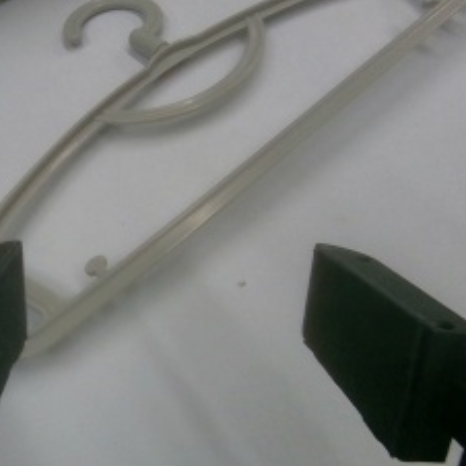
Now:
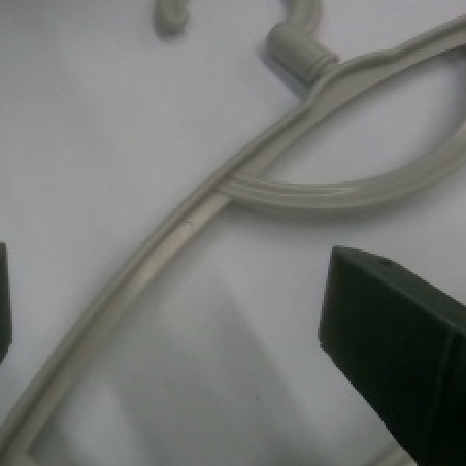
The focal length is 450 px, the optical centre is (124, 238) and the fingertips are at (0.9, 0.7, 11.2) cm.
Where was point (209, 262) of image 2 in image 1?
[96, 162]
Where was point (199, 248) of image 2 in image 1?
[89, 155]
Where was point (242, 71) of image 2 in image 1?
[117, 61]
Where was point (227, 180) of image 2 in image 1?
[100, 113]
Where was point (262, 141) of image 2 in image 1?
[121, 90]
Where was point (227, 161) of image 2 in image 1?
[99, 103]
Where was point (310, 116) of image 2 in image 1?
[151, 75]
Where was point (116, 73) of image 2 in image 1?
[40, 73]
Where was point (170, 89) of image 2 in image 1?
[72, 77]
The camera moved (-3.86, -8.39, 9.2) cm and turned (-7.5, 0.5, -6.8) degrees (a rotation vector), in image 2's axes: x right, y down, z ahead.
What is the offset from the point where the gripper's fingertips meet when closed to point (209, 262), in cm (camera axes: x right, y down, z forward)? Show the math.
In image 1: (96, 162)
Lens distortion: small
With the camera's turn undone = (96, 162) rotated by (7.5, -0.5, 6.8) degrees = (104, 97)
Shift in y = 97 − 262 = -165 px
Pixels from centre = 97 − 238 = -141 px
Depth = (focal length × move down − pixels from centre × move ahead) ÷ shift = (450 × (-8.39) − (-141) × 9.2) ÷ (-165) = (-3775.5 − (-1297.2)) ÷ (-165) = -2478.3 ÷ (-165) = 15.0 cm
Right of the camera = (x − centre x) × depth ÷ focal length = (209 − 124) × 15.0 ÷ 450 = 2.8 cm
Down from the camera = (y − centre y) × depth ÷ focal length = (262 − 238) × 15.0 ÷ 450 = 0.8 cm
Offset = (right, down, depth) − fingertips = (2.8, 0.8, 15.0) − (0.9, 0.7, 11.2) = (1.9, 0.1, 3.8) cm
Between the fingers? no
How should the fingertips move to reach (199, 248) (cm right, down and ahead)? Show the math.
In image 1: (89, 155)
Lens distortion: small
With the camera's turn undone = (89, 155) rotated by (7.5, -0.5, 6.8) degrees = (98, 88)
Shift in y = 88 − 248 = -160 px
Pixels from centre = 88 − 238 = -150 px
Depth = (focal length × move down − pixels from centre × move ahead) ÷ shift = (450 × (-8.39) − (-150) × 9.2) ÷ (-160) = (-3775.5 − (-1380)) ÷ (-160) = -2395.5 ÷ (-160) = 15.0 cm
Right of the camera = (x − centre x) × depth ÷ focal length = (199 − 124) × 15.0 ÷ 450 = 2.5 cm
Down from the camera = (y − centre y) × depth ÷ focal length = (248 − 238) × 15.0 ÷ 450 = 0.3 cm
Offset = (right, down, depth) − fingertips = (2.5, 0.3, 15.0) − (0.9, 0.7, 11.2) = (1.6, -0.4, 3.8) cm
Between the fingers? no
